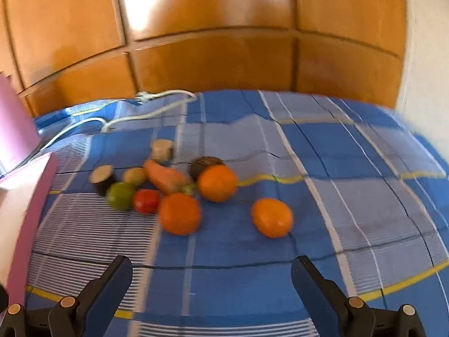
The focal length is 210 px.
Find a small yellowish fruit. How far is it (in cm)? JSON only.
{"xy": [134, 175], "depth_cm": 25.4}
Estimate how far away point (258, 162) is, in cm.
26.7
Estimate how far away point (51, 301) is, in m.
0.148
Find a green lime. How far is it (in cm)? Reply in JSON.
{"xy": [121, 195], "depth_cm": 22.2}
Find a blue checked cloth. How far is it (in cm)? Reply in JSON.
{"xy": [372, 196], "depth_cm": 21.2}
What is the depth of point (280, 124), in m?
0.346
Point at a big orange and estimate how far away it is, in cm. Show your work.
Location: (179, 213)
Edges: (158, 214), (201, 214)
Span in the image = 201 - 158 = 43 px
True span ~ 4.1 cm
Distance from the camera = focal length * true span / span in the image = 210 * 4.1 / 43 = 20.0 cm
